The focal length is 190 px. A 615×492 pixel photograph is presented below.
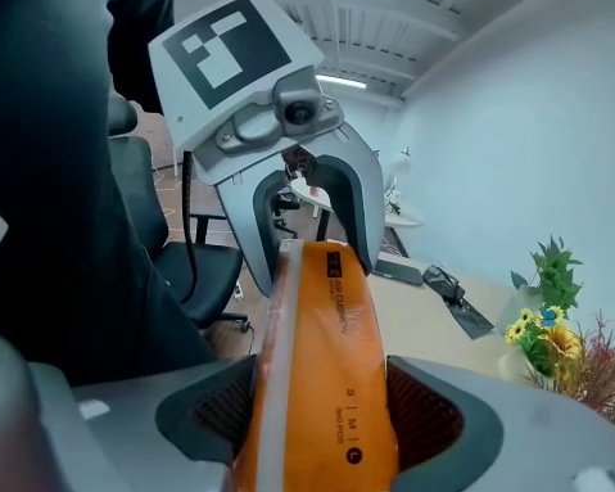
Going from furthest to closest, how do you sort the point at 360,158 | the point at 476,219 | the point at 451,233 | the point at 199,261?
the point at 451,233
the point at 476,219
the point at 199,261
the point at 360,158

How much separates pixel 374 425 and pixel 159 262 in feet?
3.541

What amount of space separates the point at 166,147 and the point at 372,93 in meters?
4.088

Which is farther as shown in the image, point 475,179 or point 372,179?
point 475,179

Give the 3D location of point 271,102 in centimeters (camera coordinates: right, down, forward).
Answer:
(-2.3, -8.6, 10.4)

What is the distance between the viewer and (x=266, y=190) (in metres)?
0.133

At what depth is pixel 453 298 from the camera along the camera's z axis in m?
0.428

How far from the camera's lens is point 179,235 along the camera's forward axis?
6.135 ft

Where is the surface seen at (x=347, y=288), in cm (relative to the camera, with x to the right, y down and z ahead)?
(2.5, 2.6, 11.6)

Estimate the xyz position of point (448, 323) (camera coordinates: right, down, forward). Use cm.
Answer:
(34.1, 18.4, 37.5)

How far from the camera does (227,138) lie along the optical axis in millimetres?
110

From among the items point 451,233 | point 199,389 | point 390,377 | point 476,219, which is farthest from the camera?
point 451,233

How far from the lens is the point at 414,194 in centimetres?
211.4

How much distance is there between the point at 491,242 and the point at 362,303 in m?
1.363

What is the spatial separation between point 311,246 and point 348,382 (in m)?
0.103

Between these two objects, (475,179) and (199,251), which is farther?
(475,179)

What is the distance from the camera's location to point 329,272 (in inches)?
5.08

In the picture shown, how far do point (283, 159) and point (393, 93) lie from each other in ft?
15.454

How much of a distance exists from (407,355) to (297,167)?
363 millimetres

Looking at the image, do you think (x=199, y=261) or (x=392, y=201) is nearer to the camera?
(x=199, y=261)

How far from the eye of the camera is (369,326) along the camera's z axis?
0.091 m

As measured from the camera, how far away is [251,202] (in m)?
0.129

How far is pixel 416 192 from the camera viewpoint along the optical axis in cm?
205.9
